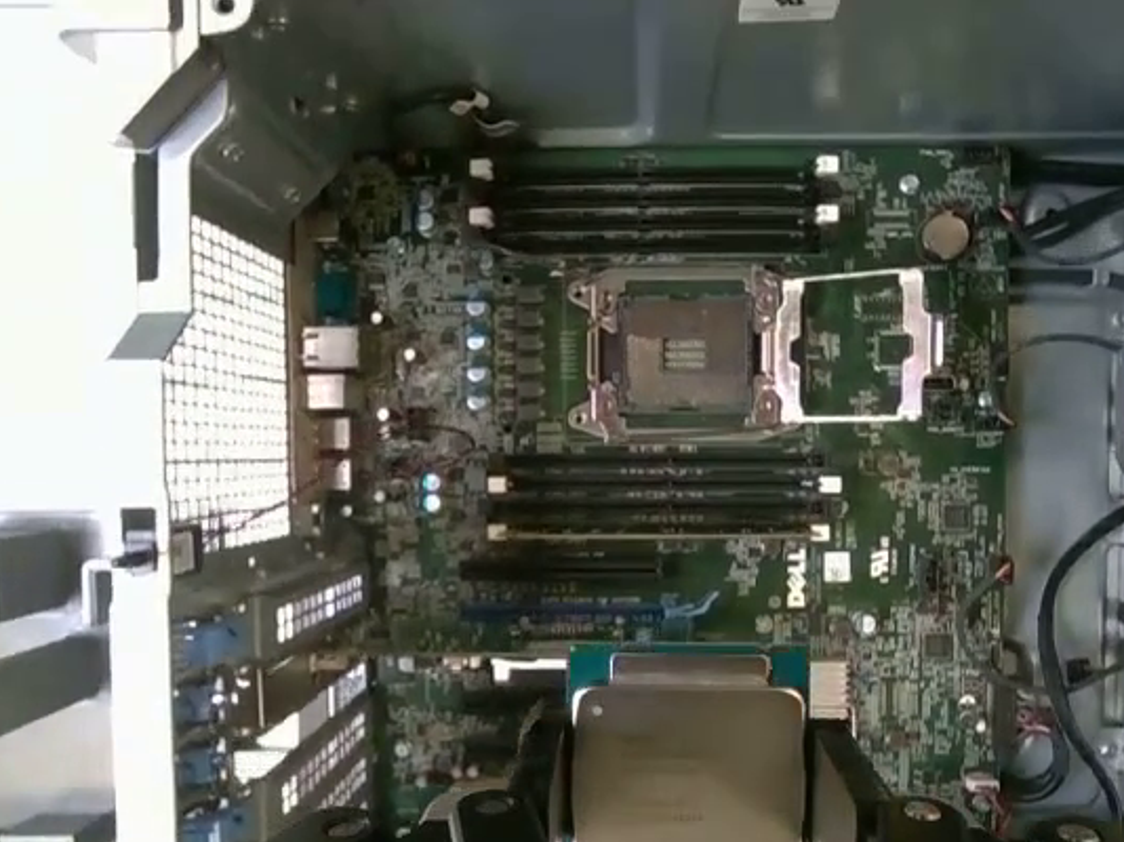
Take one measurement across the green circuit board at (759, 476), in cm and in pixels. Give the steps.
True size ≈ 28.7 cm
Edge pixels: (361, 491), (1003, 467)
Size in pixels = √((1003 - 361)² + (491 - 467)²) = 642 px
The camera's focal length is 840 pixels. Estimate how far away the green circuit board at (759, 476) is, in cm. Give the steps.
Distance = focal length · true size / size in pixels = 840 · 28.7 / 642 = 37.6 cm
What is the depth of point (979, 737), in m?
0.38
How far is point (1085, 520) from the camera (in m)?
0.39
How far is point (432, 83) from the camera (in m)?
0.31
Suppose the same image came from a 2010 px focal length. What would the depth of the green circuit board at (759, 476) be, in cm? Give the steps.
Distance = focal length · true size / size in pixels = 2010 · 28.7 / 642 = 89.9 cm
